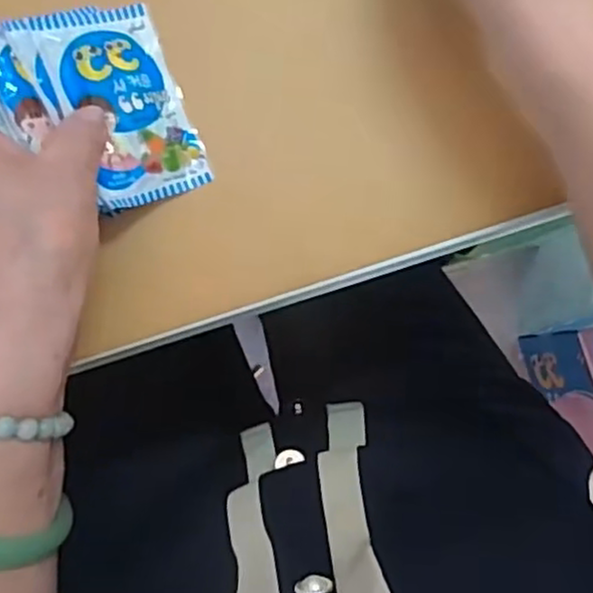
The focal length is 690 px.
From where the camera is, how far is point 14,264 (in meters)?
0.31

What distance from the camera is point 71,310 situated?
0.32m

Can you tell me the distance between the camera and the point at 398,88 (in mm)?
421

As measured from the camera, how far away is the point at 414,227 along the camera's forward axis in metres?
0.43

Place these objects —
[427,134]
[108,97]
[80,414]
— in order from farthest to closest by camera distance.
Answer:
1. [80,414]
2. [427,134]
3. [108,97]

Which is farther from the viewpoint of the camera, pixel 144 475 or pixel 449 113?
pixel 144 475

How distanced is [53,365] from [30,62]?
15.3 centimetres

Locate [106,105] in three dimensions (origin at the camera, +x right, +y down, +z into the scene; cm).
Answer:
(-9.8, -10.2, 37.7)

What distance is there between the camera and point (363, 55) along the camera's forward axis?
422mm

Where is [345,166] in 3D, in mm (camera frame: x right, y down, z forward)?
(33, -83, 436)

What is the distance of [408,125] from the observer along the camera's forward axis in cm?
42.4

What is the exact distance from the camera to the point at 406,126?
1.392 feet

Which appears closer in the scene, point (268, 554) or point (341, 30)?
point (268, 554)

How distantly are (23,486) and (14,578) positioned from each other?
0.04 meters

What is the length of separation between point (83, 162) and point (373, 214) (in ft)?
0.58

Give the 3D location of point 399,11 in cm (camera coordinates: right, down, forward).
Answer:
(6.4, -17.3, 41.0)

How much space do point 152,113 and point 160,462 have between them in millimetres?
250

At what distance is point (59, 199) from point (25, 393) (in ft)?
0.29

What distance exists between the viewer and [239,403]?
0.52 meters

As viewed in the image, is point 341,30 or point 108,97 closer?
point 108,97

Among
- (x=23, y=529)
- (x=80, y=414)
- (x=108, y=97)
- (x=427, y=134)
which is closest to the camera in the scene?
(x=23, y=529)

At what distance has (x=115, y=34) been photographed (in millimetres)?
384

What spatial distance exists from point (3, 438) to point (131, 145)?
0.532 feet
